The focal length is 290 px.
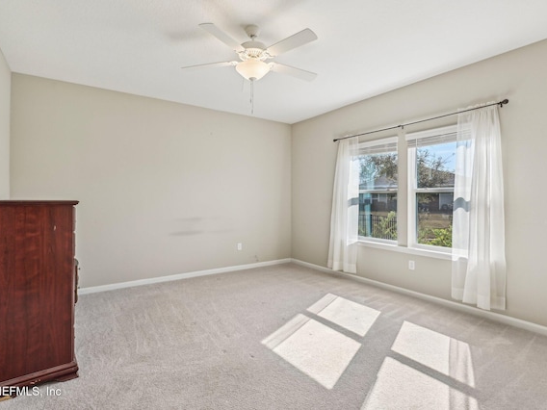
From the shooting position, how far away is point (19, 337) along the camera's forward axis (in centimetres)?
179

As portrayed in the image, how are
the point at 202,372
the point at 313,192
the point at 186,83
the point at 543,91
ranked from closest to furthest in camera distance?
the point at 202,372, the point at 543,91, the point at 186,83, the point at 313,192

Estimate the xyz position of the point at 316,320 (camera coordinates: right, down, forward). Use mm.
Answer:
(426, 1170, 2956)

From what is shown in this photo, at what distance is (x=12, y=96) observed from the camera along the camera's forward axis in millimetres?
3202

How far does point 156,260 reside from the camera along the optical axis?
416 centimetres

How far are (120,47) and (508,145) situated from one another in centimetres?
388

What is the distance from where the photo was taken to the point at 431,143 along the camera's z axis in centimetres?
364

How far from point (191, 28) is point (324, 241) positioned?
12.0 ft

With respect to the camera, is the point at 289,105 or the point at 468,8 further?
the point at 289,105

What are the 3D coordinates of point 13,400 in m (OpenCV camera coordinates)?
(-1.58, 1.19, 1.71)

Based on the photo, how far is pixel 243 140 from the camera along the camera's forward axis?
5.05 meters

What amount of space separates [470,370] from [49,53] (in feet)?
15.0

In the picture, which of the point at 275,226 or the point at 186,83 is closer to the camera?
the point at 186,83

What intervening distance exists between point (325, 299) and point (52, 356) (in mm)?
2686

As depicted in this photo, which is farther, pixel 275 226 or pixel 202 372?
pixel 275 226

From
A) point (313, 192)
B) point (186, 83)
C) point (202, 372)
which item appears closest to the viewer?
point (202, 372)

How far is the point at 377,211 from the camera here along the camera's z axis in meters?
4.31

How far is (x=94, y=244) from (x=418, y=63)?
14.4 feet

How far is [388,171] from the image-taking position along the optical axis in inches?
164

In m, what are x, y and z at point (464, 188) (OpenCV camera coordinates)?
(2.04, -0.18, 3.20)

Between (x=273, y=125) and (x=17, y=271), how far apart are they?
4.42m

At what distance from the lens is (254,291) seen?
386 cm

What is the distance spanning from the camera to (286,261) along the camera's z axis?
5.60m
